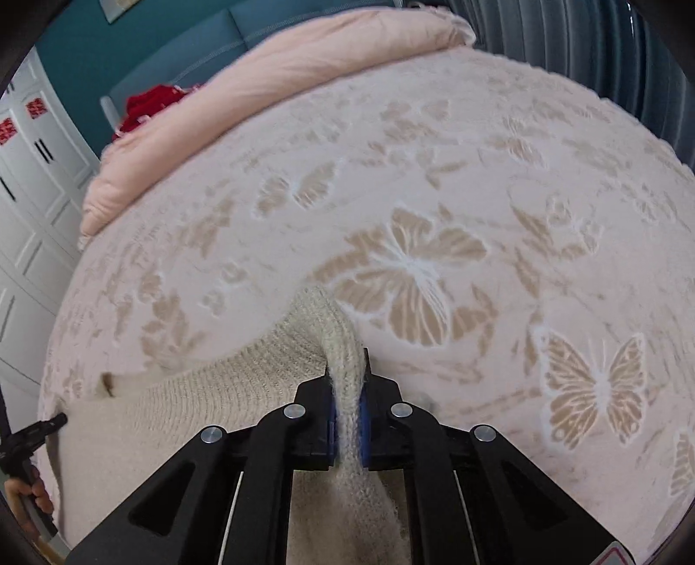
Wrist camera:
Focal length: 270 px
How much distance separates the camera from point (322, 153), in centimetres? 36.6 cm
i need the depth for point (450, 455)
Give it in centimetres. 5.6 cm
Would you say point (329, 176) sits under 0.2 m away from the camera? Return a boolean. false
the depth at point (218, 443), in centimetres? 6.0 cm
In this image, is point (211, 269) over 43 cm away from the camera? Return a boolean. false
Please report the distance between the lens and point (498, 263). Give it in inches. 7.4 in
